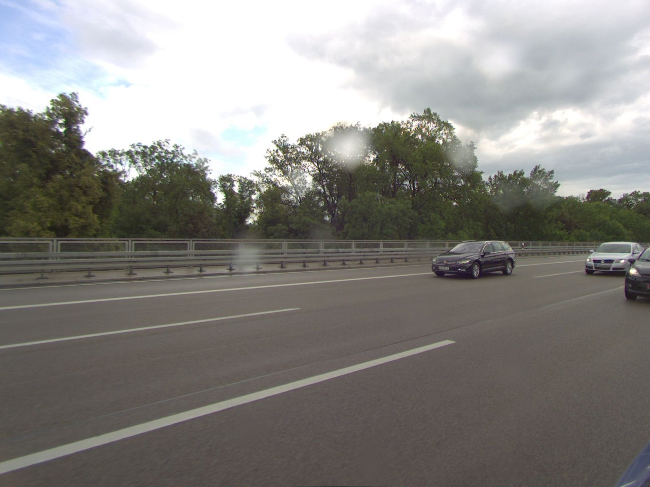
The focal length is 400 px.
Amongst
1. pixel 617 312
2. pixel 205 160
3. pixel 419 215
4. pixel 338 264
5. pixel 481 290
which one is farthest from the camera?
pixel 205 160

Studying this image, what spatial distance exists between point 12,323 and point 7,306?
7.16 ft

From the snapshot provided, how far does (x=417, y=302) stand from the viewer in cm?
923

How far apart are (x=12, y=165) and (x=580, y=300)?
36.0 m

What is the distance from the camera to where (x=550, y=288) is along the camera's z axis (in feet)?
39.5

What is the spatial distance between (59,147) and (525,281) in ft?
106

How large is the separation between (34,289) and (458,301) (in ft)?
36.9

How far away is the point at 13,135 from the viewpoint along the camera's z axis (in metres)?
29.3

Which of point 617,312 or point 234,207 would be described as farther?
point 234,207

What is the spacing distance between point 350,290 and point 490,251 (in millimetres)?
7542

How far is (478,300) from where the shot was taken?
32.0 ft

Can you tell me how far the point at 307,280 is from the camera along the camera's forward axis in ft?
46.6

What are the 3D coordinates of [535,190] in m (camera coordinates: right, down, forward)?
(25.18, -6.04, 47.27)

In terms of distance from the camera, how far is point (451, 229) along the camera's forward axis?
150 feet

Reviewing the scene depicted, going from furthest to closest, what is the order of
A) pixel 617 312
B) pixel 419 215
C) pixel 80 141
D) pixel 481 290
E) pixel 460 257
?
1. pixel 419 215
2. pixel 80 141
3. pixel 460 257
4. pixel 481 290
5. pixel 617 312

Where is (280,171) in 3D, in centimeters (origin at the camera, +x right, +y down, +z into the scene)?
(-534, -829, 4840)

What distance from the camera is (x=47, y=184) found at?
30.4 metres

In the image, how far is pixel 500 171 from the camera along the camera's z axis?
50508mm

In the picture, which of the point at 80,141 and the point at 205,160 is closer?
the point at 80,141

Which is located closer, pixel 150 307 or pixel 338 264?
pixel 150 307

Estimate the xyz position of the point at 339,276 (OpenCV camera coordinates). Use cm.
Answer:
(57, 122, 1558)

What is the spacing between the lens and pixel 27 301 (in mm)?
9279

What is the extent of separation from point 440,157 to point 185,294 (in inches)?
1391
